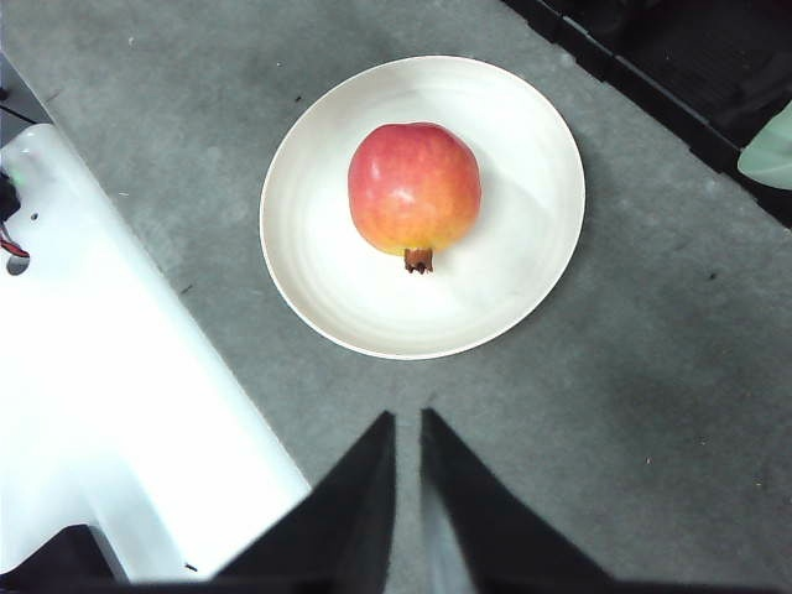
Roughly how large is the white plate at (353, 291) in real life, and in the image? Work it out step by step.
Physical size ~ 20.0 cm
Edge pixels: (261, 207), (583, 207)
Size in the image = 583 - 261 = 322 px
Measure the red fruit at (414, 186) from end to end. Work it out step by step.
Physical size ~ 7.5 cm
Edge pixels: (373, 246), (451, 134)
Size in the image = sqrt((451 - 373)**2 + (246 - 134)**2) = 136 px
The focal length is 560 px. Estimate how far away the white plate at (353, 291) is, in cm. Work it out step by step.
Distance from the camera = focal length * physical size / size in the image = 560 * 20.0 / 322 = 34.8 cm
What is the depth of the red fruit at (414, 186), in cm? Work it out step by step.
Distance from the camera = focal length * physical size / size in the image = 560 * 7.5 / 136 = 30.9 cm
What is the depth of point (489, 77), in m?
0.365
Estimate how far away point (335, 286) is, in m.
0.358
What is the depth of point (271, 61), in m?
0.426
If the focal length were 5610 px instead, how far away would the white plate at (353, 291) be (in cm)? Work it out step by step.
Distance from the camera = focal length * physical size / size in the image = 5610 * 20.0 / 322 = 348.4 cm
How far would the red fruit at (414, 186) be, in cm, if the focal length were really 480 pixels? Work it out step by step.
Distance from the camera = focal length * physical size / size in the image = 480 * 7.5 / 136 = 26.5 cm
